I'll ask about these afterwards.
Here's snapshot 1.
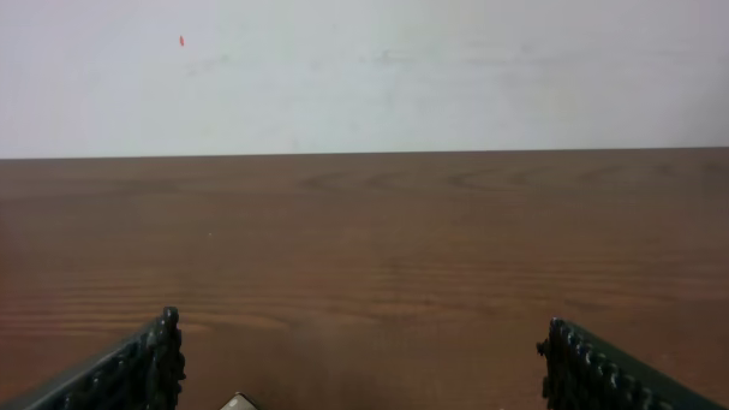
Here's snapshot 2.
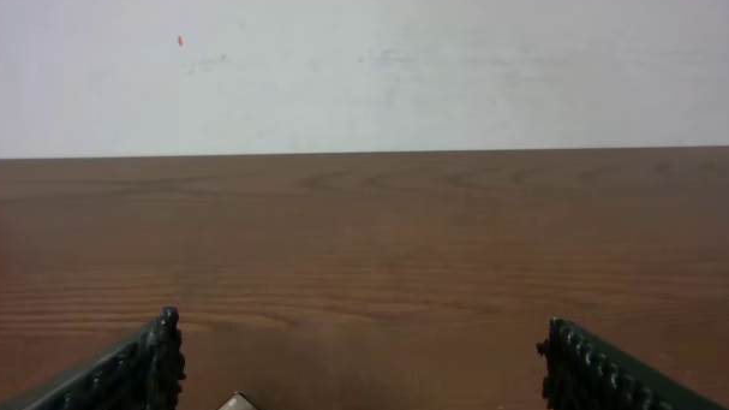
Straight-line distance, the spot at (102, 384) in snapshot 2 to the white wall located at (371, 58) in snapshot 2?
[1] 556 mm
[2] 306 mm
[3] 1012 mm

[1] 556 mm

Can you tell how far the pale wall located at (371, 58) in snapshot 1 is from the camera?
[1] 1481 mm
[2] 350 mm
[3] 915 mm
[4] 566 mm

[4] 566 mm

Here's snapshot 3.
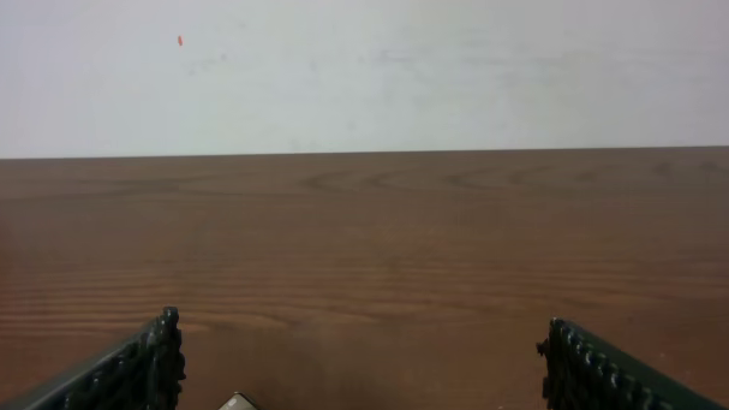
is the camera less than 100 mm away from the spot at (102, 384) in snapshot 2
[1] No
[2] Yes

[2] Yes

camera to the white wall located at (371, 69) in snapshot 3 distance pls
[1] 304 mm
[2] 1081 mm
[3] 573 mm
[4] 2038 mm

[3] 573 mm

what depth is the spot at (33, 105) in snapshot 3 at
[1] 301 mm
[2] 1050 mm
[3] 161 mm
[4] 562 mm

[4] 562 mm

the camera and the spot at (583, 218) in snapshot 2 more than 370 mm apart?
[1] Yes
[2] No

[1] Yes

